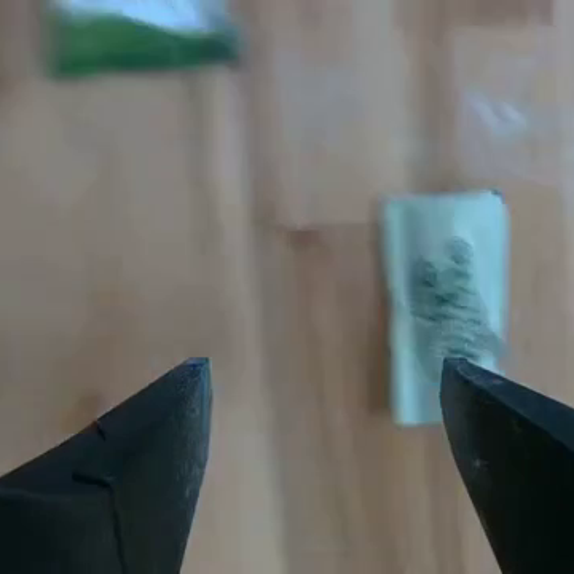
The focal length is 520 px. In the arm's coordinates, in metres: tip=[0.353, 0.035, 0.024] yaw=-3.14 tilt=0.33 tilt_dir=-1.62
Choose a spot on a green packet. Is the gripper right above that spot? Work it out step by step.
Green packet: pixel (110, 34)
Spot straight below the gripper: (319, 352)
Offset right in the picture ≈ -0.054 m
Offset up in the picture ≈ 0.080 m
Picture right, in the arm's axes = (cos(yaw), sin(yaw)) = (cos(-3.14), sin(-3.14)) = (-1.000, -0.002)
Picture up, in the arm's axes = (-sin(yaw), cos(yaw)) = (0.002, -1.000)
Move = offset right × picture right + offset up × picture up = -0.054 × (-1.000, -0.002) + 0.080 × (0.002, -1.000) = (0.054, -0.080) m
New position = tip + move = (0.353, 0.035) + (0.054, -0.080) = (0.407, -0.045) m
Length of the move = √(0.054² + (-0.080)²) = 0.097 m
Lined up (within 0.02 m)? 0.097 ≥ 0.02, so no
